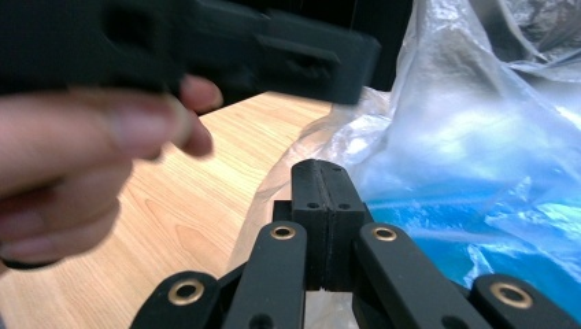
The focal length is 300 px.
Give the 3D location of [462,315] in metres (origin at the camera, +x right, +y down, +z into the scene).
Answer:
(0.034, 0.030, 0.058)

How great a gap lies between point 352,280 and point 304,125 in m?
0.420

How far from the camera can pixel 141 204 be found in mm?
326

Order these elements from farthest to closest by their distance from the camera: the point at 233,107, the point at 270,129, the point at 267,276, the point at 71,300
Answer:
the point at 233,107 → the point at 270,129 → the point at 71,300 → the point at 267,276

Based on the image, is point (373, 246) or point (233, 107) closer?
point (373, 246)

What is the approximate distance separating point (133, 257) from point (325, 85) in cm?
26.4

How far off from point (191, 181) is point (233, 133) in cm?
12.8

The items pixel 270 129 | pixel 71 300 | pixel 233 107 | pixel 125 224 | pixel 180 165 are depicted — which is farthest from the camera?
pixel 233 107

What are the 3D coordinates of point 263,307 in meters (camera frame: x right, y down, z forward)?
(-0.005, 0.029, 0.059)

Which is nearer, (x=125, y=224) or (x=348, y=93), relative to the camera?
(x=348, y=93)

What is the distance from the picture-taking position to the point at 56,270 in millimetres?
255

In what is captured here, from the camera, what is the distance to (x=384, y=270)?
2.79 inches

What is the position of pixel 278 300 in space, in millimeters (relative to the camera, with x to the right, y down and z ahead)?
(-2, 28, 61)

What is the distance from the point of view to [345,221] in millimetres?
95

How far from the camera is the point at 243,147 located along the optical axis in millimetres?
436

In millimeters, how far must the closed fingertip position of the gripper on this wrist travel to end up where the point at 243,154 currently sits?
317

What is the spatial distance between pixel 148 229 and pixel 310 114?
33.7 centimetres

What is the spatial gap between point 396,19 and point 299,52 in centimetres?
152.6

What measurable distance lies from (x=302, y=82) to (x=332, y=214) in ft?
0.137

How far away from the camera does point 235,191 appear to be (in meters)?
0.354

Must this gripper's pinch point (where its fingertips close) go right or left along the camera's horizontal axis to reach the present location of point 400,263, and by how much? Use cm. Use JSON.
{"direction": "right", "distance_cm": 1.8}

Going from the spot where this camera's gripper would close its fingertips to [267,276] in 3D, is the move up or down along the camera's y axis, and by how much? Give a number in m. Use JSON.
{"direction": "down", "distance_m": 0.019}

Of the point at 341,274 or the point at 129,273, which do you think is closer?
the point at 341,274

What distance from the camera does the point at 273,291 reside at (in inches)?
2.50

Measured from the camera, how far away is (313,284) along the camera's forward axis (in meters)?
0.096

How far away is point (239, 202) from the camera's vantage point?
337 millimetres

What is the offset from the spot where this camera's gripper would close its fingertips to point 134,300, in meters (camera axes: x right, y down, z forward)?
(-0.133, 0.103, 0.124)
